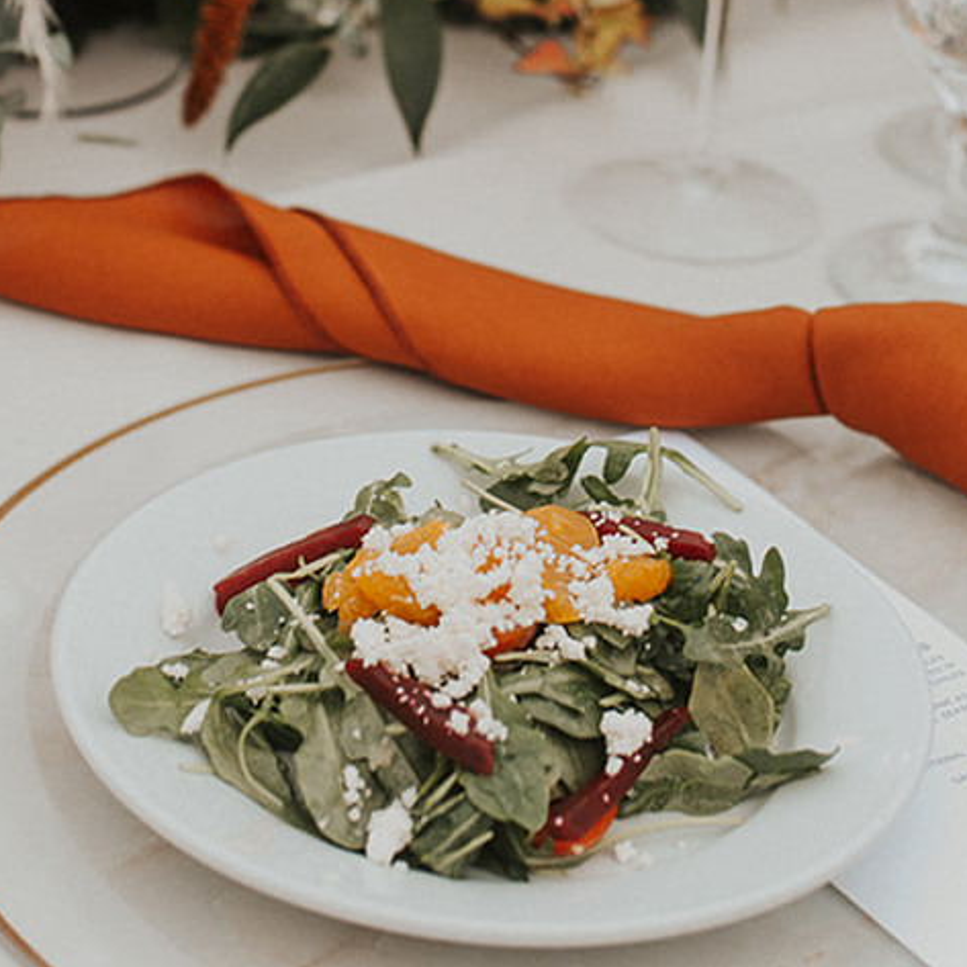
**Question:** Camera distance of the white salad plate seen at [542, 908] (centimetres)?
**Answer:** 69.1 cm

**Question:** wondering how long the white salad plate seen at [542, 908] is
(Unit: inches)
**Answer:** 7.5 in

